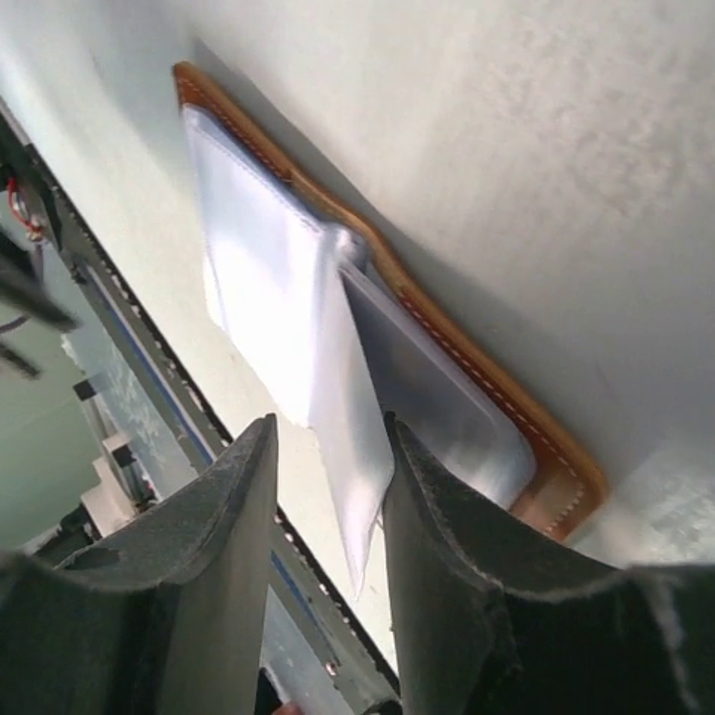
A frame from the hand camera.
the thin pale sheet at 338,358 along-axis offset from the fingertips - 20 millimetres.
